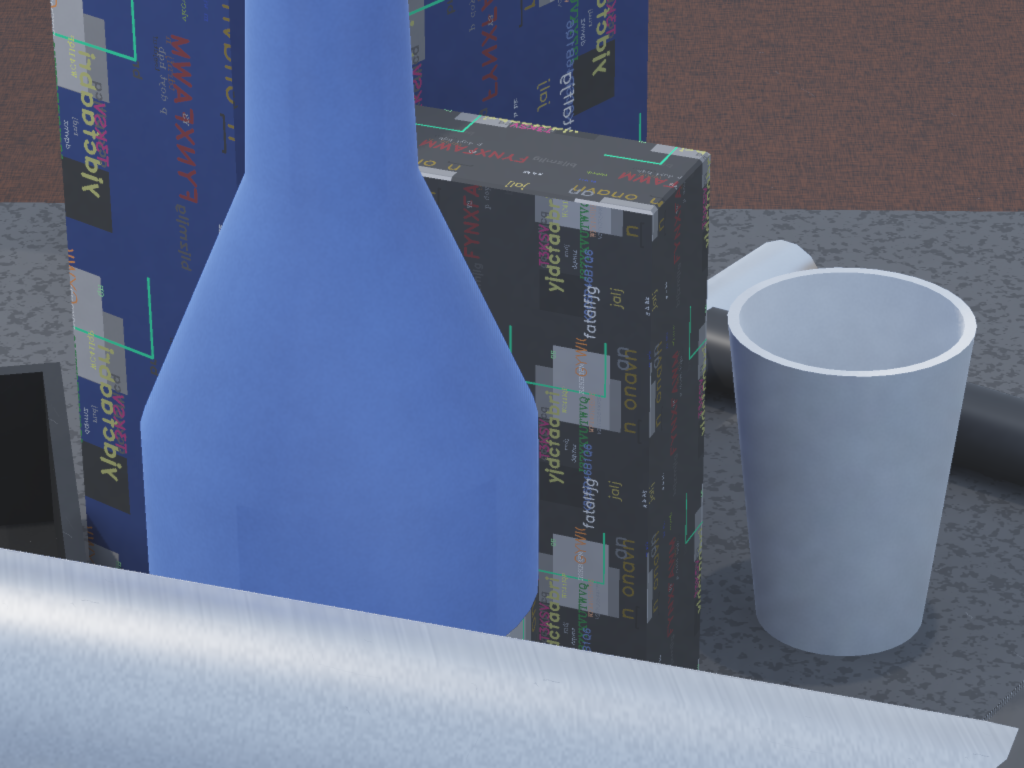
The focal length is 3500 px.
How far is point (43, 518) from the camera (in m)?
1.006
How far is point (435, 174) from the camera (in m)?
0.817
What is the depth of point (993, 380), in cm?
109.0
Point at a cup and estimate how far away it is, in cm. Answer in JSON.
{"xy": [846, 448], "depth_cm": 90.8}
